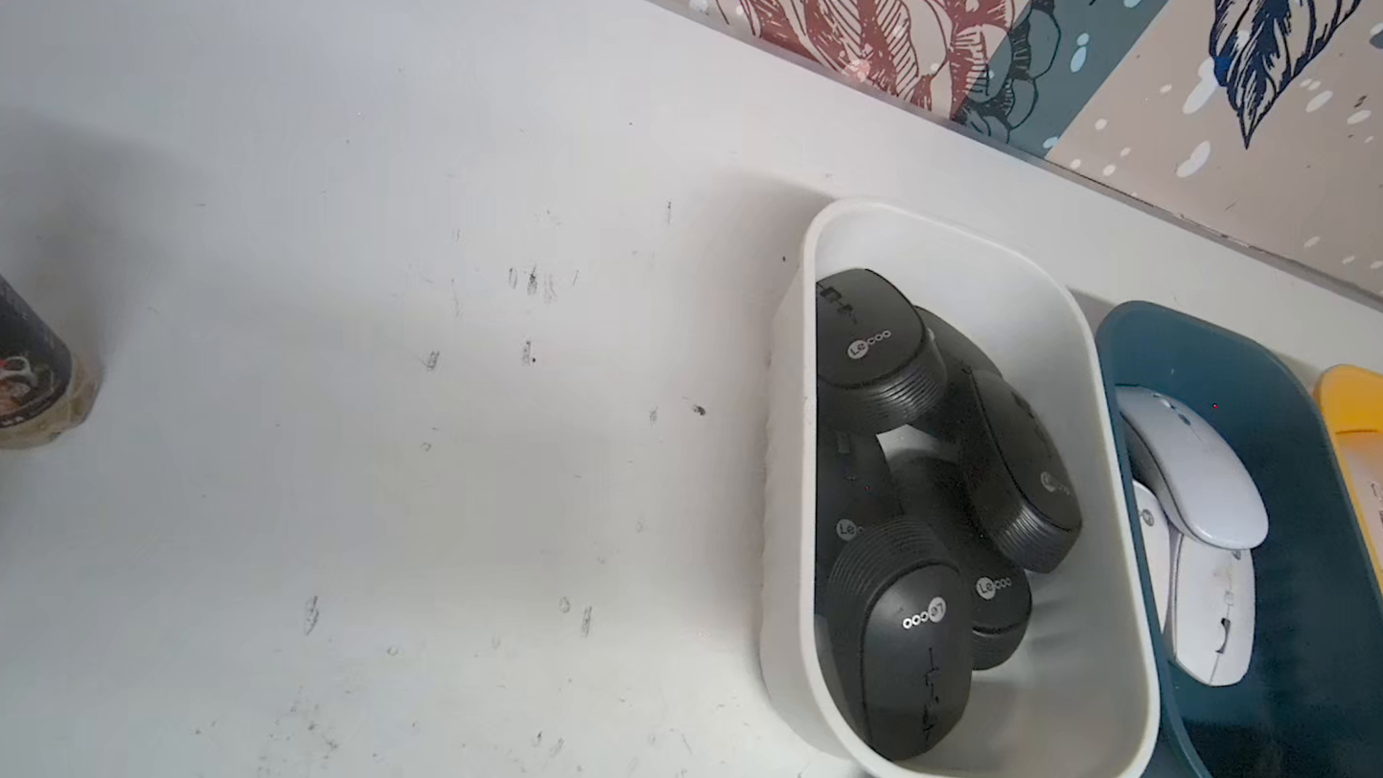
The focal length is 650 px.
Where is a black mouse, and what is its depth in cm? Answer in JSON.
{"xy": [899, 629], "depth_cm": 24.7}
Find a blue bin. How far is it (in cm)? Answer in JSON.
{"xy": [1296, 749], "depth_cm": 34.2}
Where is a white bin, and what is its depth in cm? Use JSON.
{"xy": [1052, 738], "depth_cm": 28.3}
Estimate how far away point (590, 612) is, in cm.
26.6
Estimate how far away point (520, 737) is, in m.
0.243
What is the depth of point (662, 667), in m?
0.268
